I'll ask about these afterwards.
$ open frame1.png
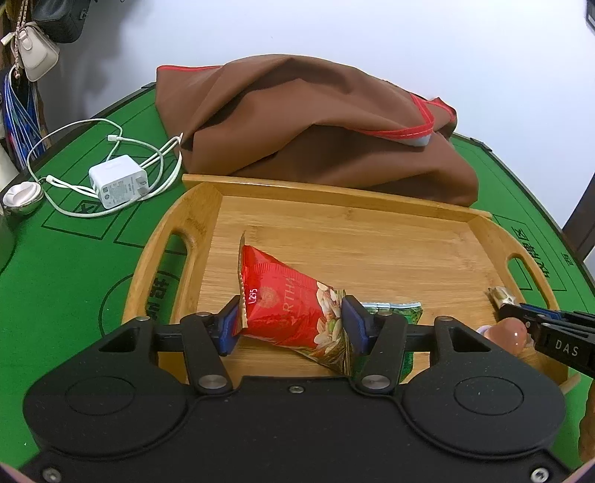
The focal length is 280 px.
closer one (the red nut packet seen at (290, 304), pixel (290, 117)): the red nut packet seen at (290, 304)
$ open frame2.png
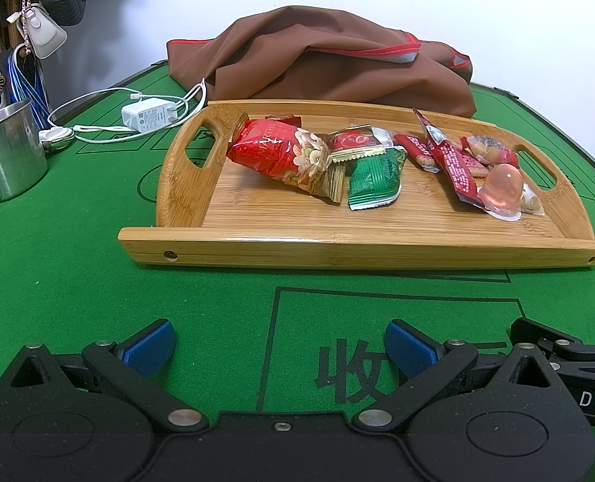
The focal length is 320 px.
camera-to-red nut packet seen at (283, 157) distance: 21.6 cm
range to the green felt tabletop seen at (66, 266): 18.3 cm
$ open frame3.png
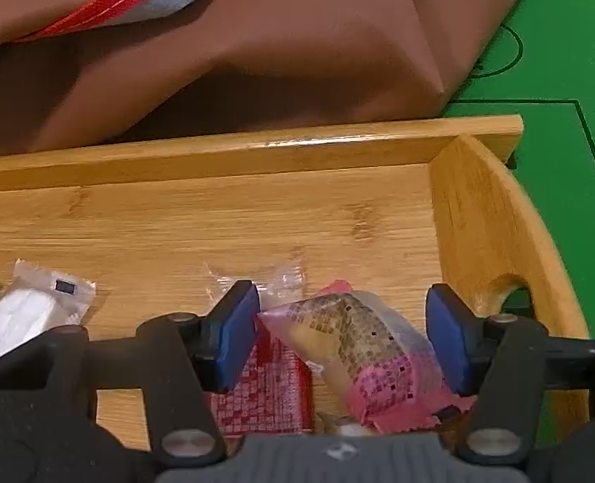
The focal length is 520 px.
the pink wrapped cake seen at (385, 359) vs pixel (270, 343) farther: pixel (270, 343)
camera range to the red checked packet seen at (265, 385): 16.6 cm
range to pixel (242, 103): 22.0 cm
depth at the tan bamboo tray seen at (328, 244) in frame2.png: 17.2 cm
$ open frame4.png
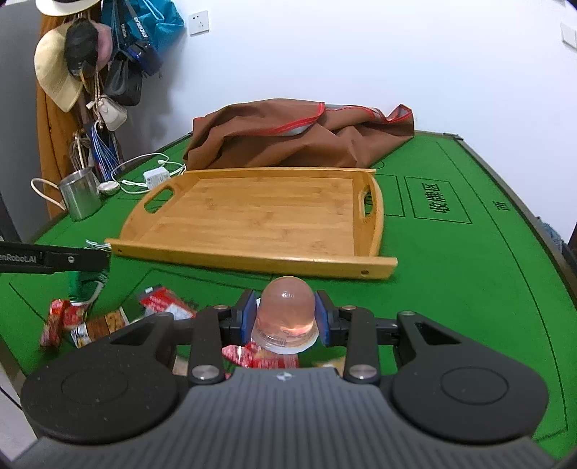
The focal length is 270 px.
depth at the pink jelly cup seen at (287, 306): 13.4 cm
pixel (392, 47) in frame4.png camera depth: 66.1 cm
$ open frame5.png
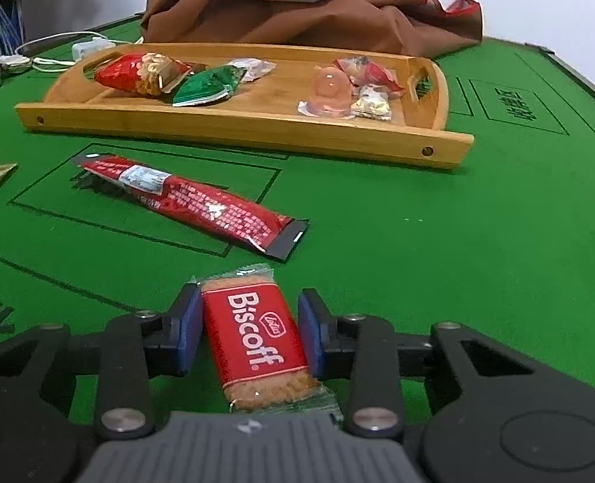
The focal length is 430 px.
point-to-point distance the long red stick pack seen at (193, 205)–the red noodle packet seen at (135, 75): 20.7 cm
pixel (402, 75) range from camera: 44.3 cm
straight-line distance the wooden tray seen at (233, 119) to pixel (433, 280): 17.7 cm
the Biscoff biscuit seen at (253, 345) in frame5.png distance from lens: 13.1 cm
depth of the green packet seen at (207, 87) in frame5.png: 34.5 cm
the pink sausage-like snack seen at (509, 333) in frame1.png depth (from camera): 15.3 cm
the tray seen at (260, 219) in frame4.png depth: 36.9 cm
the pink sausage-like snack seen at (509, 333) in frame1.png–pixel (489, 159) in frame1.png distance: 63.5 cm
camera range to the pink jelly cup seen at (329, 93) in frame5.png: 33.1 cm
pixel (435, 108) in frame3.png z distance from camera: 21.5 cm
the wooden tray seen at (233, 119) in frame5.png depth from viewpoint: 29.2 cm
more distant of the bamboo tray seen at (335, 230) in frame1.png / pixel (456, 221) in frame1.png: pixel (456, 221) in frame1.png
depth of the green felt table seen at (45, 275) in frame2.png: 17.5 cm
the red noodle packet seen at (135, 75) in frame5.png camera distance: 35.4 cm
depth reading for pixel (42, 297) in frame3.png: 19.0 cm
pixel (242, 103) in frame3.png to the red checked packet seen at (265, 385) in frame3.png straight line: 12.0 cm
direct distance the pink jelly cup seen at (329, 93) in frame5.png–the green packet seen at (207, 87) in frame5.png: 10.4 cm
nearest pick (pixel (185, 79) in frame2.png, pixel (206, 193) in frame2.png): pixel (206, 193) in frame2.png
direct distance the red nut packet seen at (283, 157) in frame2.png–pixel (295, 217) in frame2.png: 4.2 cm
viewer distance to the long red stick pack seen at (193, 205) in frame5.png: 22.3 cm
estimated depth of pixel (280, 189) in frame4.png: 44.5 cm
